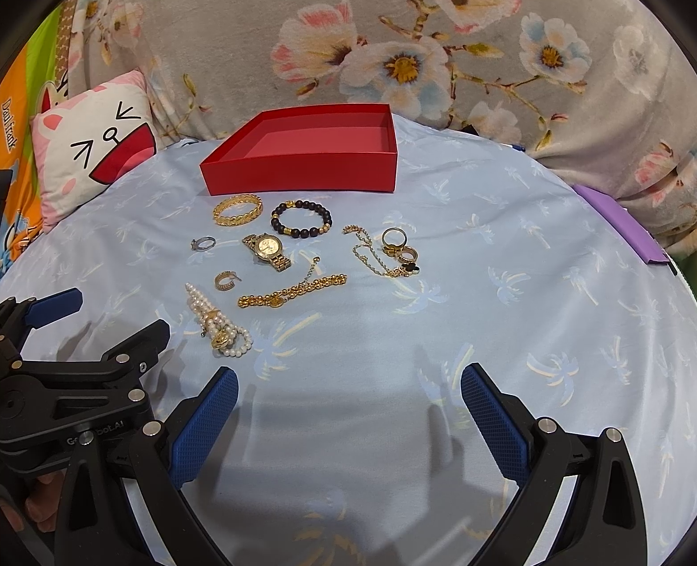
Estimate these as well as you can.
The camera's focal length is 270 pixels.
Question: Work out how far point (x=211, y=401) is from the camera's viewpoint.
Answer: Roughly 0.084 m.

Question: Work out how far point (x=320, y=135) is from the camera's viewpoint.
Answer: Roughly 0.433 m.

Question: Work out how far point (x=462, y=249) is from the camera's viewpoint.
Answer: Roughly 0.230 m.

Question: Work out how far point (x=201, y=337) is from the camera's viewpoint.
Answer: Roughly 0.160 m.

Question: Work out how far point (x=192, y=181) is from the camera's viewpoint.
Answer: Roughly 0.361 m.

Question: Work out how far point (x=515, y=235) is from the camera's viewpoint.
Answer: Roughly 0.254 m.

